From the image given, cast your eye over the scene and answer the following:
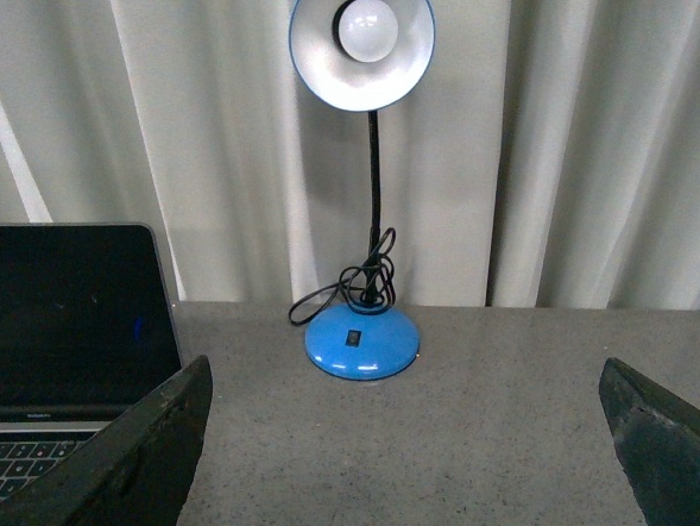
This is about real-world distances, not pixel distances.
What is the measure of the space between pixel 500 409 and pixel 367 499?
171mm

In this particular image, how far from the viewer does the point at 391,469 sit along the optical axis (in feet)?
1.385

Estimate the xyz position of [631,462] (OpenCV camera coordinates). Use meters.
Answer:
(0.053, 0.038, 0.088)

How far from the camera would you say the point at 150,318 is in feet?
1.367

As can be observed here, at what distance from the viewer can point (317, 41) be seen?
1.298 ft

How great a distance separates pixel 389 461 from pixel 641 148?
0.441 m

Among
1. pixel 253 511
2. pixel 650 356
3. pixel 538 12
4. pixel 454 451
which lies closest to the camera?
pixel 253 511

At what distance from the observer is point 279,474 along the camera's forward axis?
42.0 cm

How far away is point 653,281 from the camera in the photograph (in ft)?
2.123

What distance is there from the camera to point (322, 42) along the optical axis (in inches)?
15.66

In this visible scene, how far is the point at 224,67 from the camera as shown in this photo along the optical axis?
530mm

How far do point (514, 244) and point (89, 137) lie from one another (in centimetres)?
54.2

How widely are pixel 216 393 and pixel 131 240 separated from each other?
0.661 feet

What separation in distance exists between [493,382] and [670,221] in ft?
1.078

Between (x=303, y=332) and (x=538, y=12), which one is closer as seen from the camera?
(x=538, y=12)

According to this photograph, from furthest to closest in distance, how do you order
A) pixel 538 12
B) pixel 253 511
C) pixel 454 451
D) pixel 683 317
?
pixel 683 317
pixel 538 12
pixel 454 451
pixel 253 511

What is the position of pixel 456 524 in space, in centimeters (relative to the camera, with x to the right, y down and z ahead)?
(8.7, 21.1, 37.9)

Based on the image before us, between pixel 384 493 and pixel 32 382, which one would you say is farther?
pixel 32 382

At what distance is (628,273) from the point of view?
648mm

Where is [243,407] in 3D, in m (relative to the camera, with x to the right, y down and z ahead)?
(-0.110, 0.149, 0.489)

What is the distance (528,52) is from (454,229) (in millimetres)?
213

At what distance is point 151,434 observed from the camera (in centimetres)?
7.6
